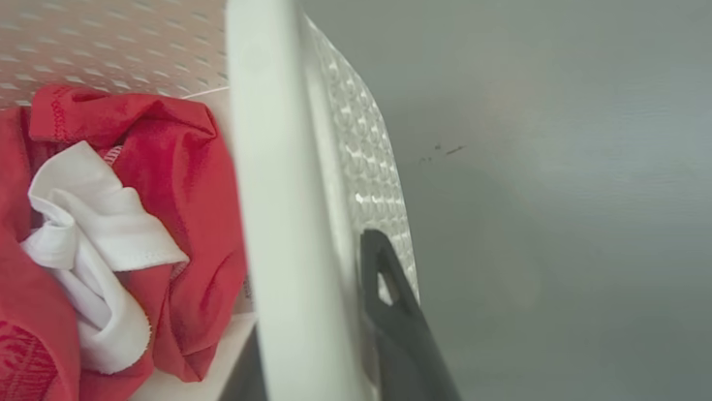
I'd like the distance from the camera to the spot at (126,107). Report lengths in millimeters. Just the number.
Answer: 225
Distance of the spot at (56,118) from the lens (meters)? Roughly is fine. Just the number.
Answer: 0.21
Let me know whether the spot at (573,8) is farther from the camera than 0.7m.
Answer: no
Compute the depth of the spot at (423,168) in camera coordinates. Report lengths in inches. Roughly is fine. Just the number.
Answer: 15
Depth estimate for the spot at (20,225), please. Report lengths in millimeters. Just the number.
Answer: 193
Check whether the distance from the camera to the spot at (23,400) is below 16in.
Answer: yes
